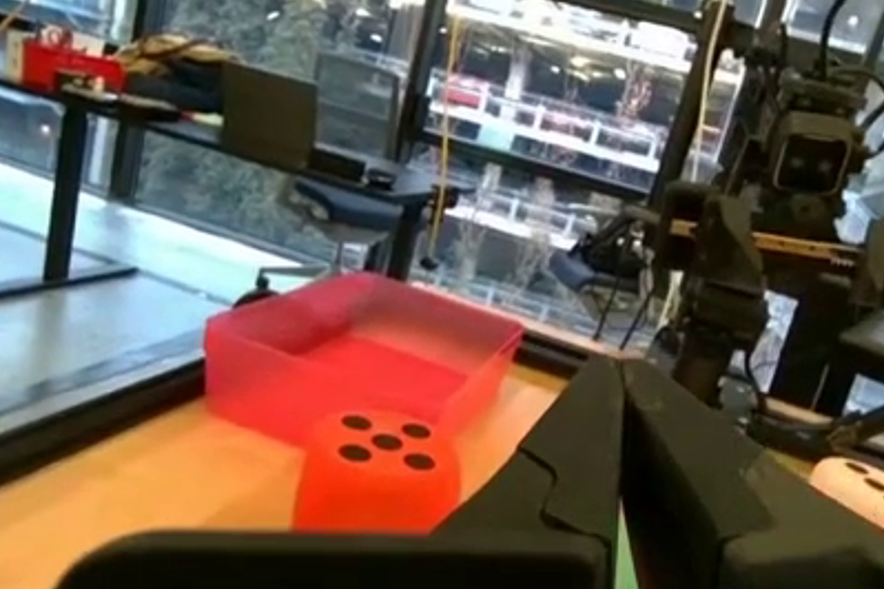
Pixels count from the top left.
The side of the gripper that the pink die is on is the right.
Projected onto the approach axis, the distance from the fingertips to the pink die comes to 30.4 cm.
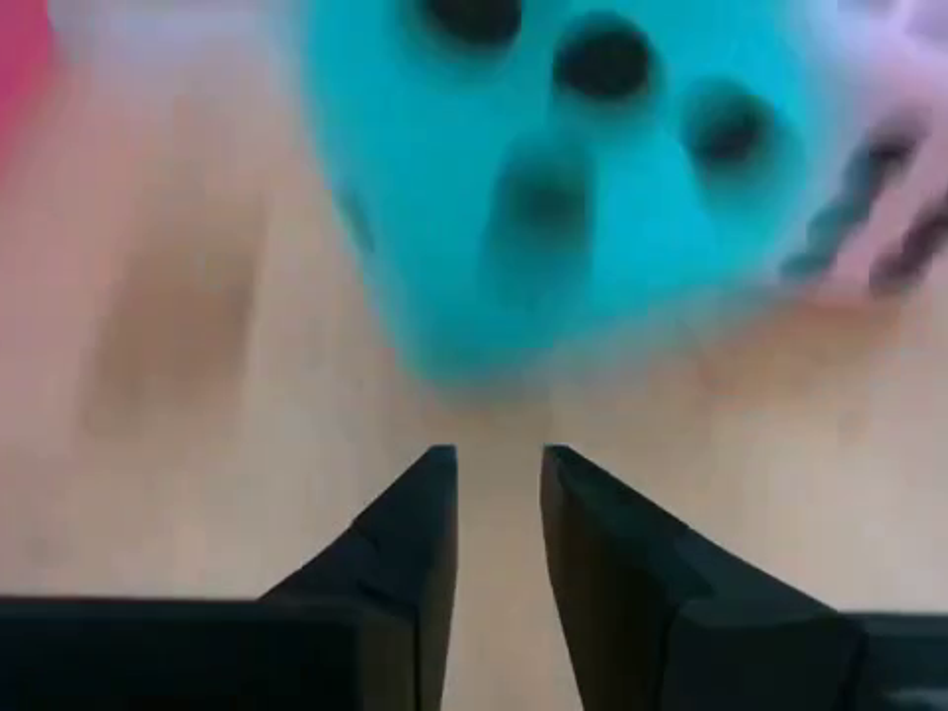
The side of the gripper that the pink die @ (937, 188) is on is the right.
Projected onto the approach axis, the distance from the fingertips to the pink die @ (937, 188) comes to 8.6 cm.
